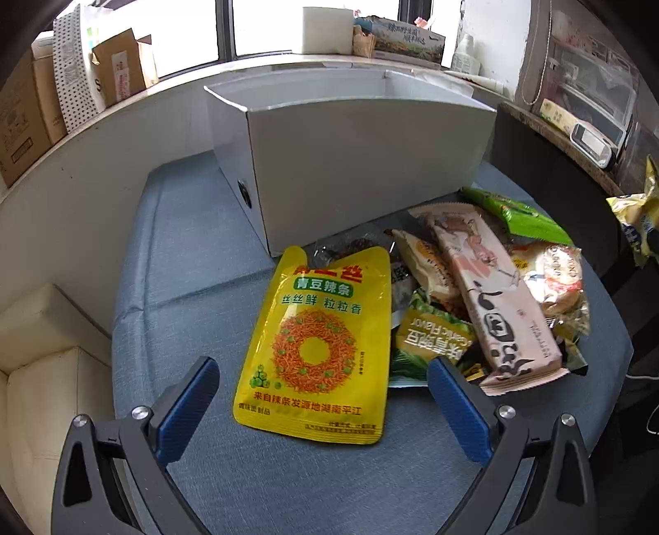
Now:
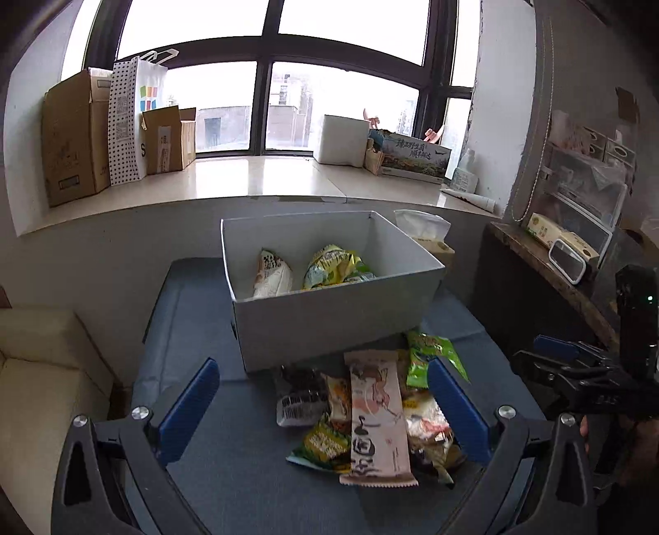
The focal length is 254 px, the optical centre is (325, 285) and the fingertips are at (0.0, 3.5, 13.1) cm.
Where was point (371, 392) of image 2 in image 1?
[470, 249]
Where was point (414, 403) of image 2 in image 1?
[520, 261]
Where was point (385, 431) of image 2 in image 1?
[510, 299]
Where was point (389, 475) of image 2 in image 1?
[542, 366]
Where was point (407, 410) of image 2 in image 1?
[519, 270]
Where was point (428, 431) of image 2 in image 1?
[559, 292]
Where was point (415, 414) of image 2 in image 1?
[532, 273]
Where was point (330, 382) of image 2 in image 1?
[410, 239]
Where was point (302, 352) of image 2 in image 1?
[346, 219]
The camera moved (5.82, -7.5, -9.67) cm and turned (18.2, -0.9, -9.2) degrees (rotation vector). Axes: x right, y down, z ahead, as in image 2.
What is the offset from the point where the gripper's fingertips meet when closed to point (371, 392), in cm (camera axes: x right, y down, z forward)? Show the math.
Same point in image 1: (470, 249)
Lens distortion: too large to triangulate
Depth by eye ≈ 25.8 cm
Right of the camera ≈ 5.1 cm
Down from the camera ≈ 11.8 cm
From the fingertips = (right, down, depth) - fingertips = (5.1, 11.8, 25.8) - (0.0, 3.5, 13.1) = (5.1, 8.3, 12.7) cm
Between the fingers? no
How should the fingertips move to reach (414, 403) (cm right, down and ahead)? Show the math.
Same point in image 1: (520, 261)
Lens distortion: too large to triangulate
Depth by eye ≈ 24.8 cm
Right of the camera ≈ 9.9 cm
Down from the camera ≈ 13.1 cm
From the fingertips = (right, down, depth) - fingertips = (9.9, 13.1, 24.8) - (0.0, 3.5, 13.1) = (9.9, 9.6, 11.7) cm
Between the fingers? no
